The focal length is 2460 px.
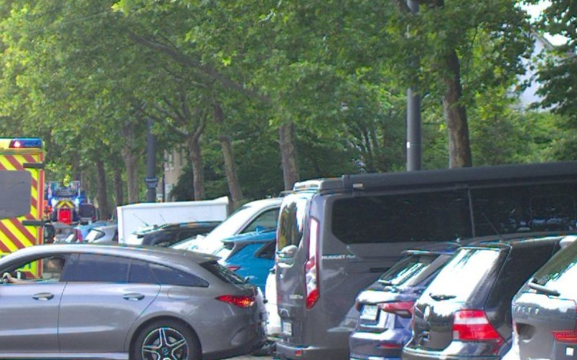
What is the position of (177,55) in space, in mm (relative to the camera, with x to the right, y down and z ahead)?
(-3255, -3629, 72082)

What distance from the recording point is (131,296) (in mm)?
26180

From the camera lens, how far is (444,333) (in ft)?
59.9

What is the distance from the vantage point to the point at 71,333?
26.1 metres

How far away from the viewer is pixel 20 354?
2616cm

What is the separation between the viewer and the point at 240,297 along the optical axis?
26.0m

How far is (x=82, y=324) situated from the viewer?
26.2 meters

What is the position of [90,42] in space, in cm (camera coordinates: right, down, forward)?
(-528, -365, 6581)

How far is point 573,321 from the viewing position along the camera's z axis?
1261 centimetres

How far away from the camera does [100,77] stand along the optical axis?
230 feet

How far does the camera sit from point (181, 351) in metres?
26.1
